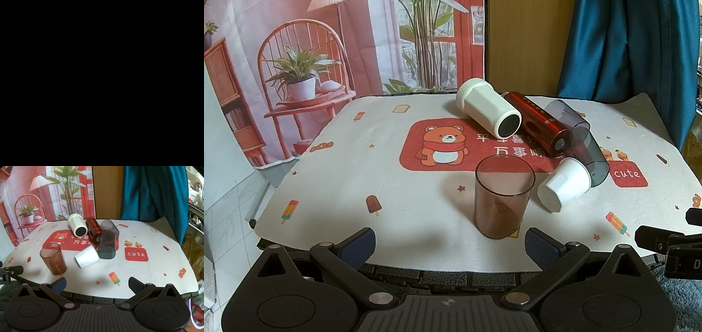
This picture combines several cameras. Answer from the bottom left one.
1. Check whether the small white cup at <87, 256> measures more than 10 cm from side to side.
No.
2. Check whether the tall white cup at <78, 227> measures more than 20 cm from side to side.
No.
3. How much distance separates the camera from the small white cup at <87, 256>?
The depth of the small white cup at <87, 256> is 29.3 cm.
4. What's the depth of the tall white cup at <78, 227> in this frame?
The estimated depth of the tall white cup at <78, 227> from the camera is 41.1 cm.
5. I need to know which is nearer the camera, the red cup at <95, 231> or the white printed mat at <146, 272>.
Of the white printed mat at <146, 272> and the red cup at <95, 231>, the one nearer the lens is the white printed mat.
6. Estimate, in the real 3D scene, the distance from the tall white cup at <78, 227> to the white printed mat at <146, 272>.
The actual distance between the tall white cup at <78, 227> and the white printed mat at <146, 272> is close to 33.8 cm.
